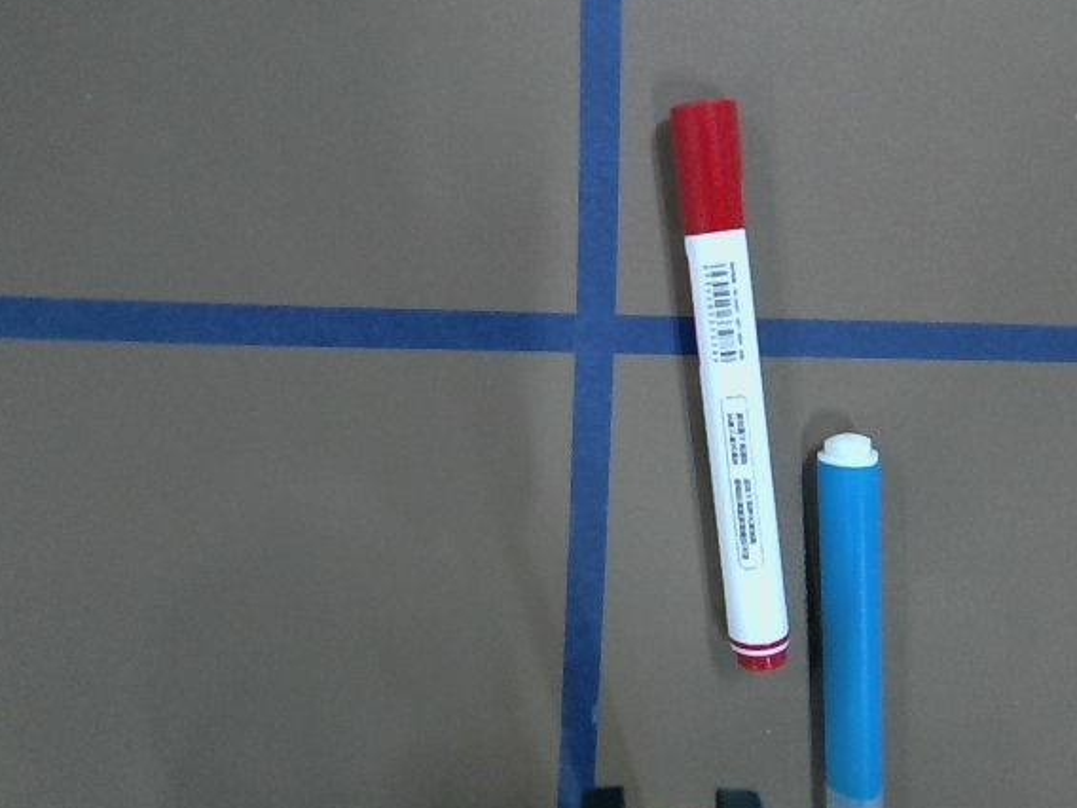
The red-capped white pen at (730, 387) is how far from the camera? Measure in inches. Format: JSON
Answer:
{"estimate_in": 8.3}
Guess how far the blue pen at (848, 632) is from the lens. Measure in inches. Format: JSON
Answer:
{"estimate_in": 8.9}
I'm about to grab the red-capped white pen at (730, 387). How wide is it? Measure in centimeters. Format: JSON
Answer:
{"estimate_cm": 1.5}
